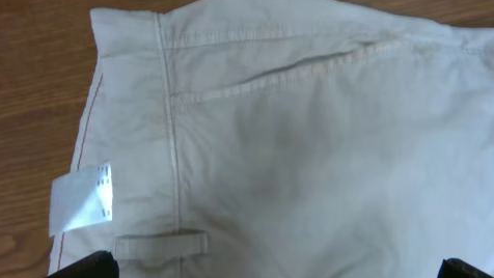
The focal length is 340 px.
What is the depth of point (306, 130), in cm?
20.7
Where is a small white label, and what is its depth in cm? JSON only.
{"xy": [81, 197], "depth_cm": 20.6}
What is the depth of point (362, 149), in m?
0.200
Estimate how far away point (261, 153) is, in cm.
20.8
